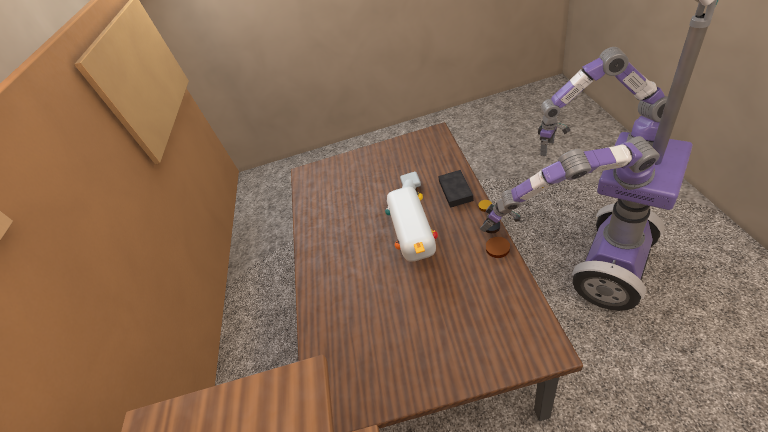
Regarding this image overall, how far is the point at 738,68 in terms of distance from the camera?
2.187 m

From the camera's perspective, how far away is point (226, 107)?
3.622 m

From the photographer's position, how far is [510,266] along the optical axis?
5.950ft

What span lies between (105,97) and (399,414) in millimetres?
1836

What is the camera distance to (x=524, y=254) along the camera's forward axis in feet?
8.827

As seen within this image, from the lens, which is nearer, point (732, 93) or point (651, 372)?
point (651, 372)

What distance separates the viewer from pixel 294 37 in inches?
130.84

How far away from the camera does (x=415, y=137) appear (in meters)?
2.632

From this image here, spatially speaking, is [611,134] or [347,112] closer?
[611,134]

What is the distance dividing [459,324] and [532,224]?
1.430 meters

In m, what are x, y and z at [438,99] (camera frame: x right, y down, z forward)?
(0.536, -1.145, 3.970)

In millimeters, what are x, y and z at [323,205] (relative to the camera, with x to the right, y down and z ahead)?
(-356, -62, 2378)

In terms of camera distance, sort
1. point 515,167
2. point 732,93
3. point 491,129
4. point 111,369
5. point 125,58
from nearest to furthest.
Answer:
point 111,369 → point 125,58 → point 732,93 → point 515,167 → point 491,129

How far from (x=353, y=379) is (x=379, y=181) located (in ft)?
3.855

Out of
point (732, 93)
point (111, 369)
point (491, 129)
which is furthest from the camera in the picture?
point (491, 129)

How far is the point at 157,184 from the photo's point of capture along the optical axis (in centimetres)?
206.1

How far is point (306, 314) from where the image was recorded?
188.2 cm

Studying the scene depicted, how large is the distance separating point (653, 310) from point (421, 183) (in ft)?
4.840

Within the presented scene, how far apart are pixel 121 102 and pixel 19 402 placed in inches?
52.50

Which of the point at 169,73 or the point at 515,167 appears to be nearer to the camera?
the point at 169,73

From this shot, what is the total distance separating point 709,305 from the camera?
86.83 inches

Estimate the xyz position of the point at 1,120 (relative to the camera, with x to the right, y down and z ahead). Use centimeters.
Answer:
(-121.9, -30.4, 128.7)

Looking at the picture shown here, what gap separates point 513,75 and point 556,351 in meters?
3.131
